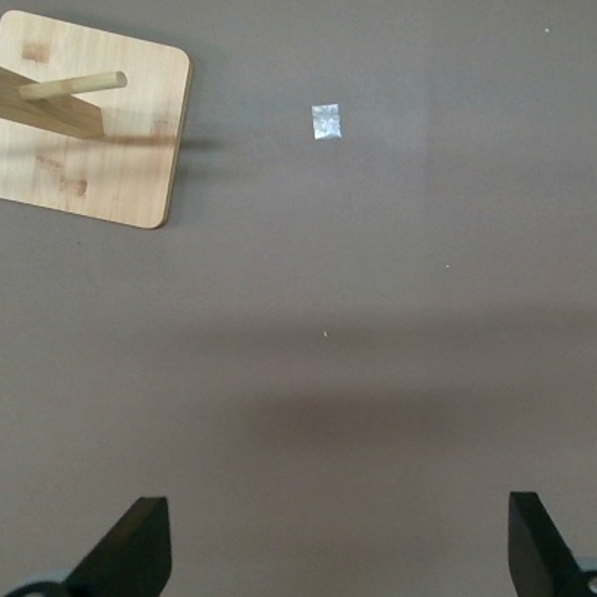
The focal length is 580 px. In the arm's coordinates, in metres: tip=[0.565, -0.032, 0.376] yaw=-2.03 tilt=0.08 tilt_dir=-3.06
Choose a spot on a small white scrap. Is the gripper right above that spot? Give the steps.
Small white scrap: pixel (325, 116)
Where the gripper would land: (352, 295)
Offset right in the image ~ -0.020 m
Offset up in the image ~ 0.163 m
Image right, in the arm's axes = (cos(yaw), sin(yaw)) = (cos(-2.03), sin(-2.03)) = (-0.443, -0.896)
Image up, in the arm's axes = (-sin(yaw), cos(yaw)) = (0.896, -0.443)
Move = offset right * image right + offset up * image up = -0.020 * (-0.443, -0.896) + 0.163 * (0.896, -0.443) = (0.155, -0.054) m
New position = tip + move = (0.565, -0.032) + (0.155, -0.054) = (0.720, -0.086) m
Length of the move = sqrt(0.155**2 + (-0.054)**2) = 0.164 m
Lined up (within 0.02 m)? 0.164 >= 0.02, so no
